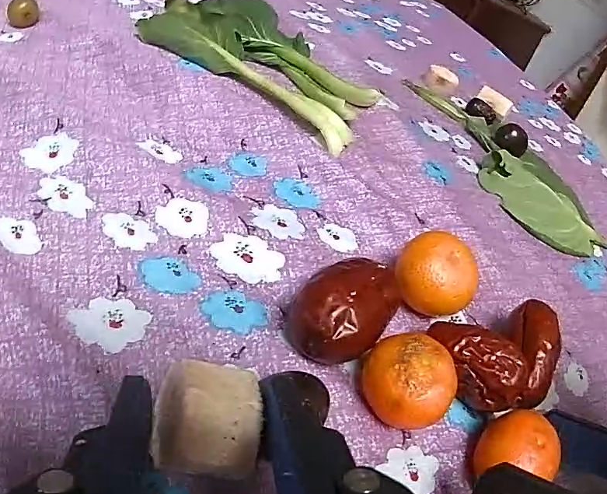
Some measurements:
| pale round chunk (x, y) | (207,422) |
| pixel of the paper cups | no paper cups visible |
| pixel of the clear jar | not visible |
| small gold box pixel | no small gold box in view |
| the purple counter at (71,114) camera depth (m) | 0.211 |
